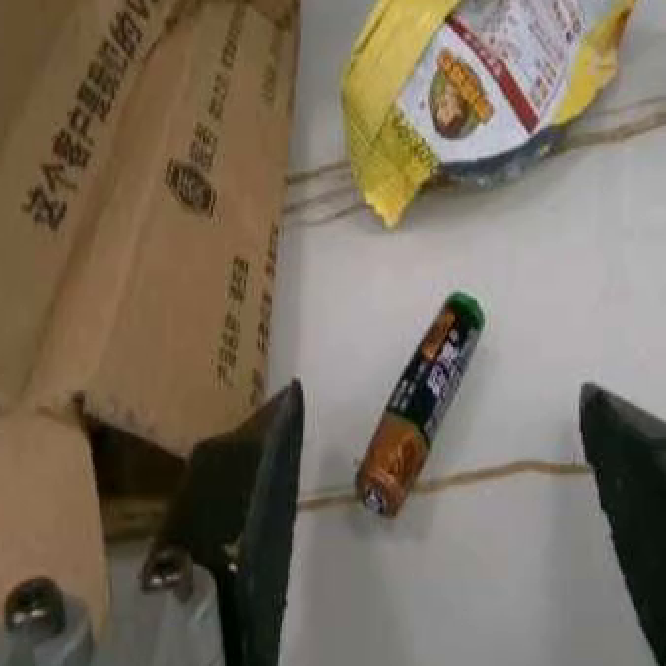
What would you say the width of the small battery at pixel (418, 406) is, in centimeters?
1.1 cm
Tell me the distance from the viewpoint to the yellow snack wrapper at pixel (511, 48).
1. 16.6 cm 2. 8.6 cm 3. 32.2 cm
1
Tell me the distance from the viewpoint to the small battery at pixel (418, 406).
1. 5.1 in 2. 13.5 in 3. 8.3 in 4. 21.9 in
1
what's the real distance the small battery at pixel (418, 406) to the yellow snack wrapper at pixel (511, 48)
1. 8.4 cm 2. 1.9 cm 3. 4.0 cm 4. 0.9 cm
1
